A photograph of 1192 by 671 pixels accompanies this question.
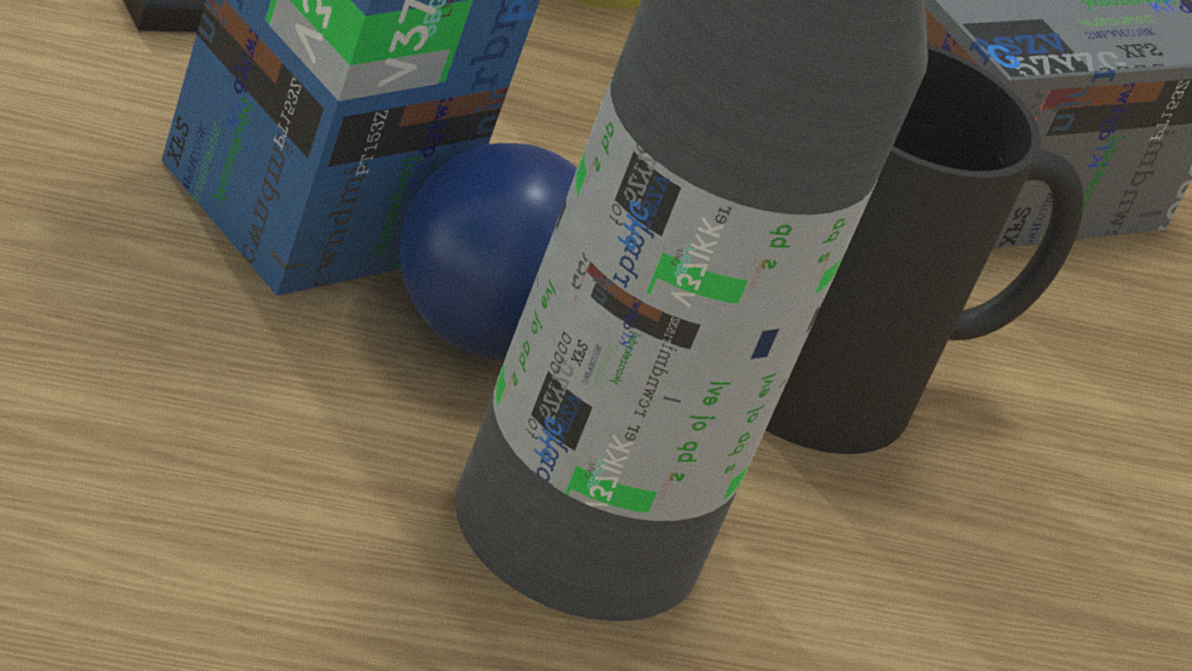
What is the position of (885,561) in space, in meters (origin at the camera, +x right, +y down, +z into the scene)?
(0.088, 0.069, 0.970)

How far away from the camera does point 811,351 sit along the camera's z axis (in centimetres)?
98.2

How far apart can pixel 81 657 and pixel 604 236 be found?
0.18 m

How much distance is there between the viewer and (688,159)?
817mm

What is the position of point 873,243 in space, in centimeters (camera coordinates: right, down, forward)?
(8.3, -2.8, 95.5)

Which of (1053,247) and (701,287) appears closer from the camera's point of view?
(701,287)

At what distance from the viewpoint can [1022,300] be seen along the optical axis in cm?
102.8

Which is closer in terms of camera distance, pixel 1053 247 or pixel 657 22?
pixel 657 22

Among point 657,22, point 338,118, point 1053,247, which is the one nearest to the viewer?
point 657,22

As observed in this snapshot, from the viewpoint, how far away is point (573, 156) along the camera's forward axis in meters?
1.09

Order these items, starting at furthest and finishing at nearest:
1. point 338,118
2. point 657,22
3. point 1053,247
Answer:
point 1053,247, point 338,118, point 657,22

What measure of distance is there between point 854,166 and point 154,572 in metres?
0.22

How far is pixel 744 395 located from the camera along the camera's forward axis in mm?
866

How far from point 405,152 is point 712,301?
16.5 centimetres

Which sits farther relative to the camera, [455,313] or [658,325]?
[455,313]

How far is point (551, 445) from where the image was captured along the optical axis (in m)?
0.88

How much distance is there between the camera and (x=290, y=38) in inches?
37.26

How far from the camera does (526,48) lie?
3.720 ft

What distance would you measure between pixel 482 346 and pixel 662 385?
0.12 m

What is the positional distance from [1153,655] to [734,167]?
25.4 cm

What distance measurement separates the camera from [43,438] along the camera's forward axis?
0.90 meters

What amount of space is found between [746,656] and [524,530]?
76 millimetres

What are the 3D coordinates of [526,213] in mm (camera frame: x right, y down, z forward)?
(-21, -36, 945)
